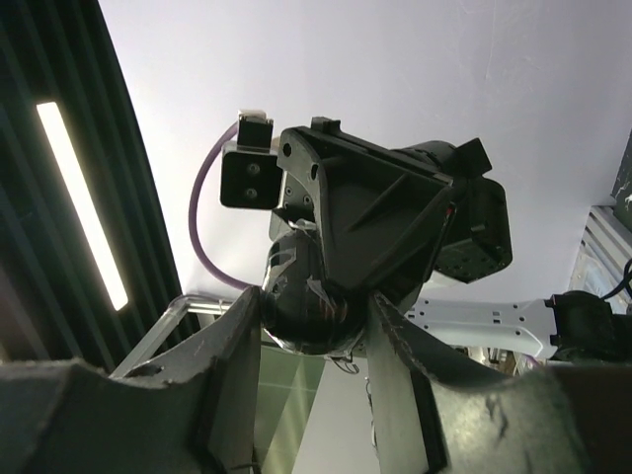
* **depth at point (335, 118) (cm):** 73.4
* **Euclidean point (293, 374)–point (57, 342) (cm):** 184.8
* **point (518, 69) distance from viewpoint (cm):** 62.4
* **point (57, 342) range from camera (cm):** 226.7
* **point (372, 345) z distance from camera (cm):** 11.1
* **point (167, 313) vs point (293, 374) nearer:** point (167, 313)
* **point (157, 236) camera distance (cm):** 266.6
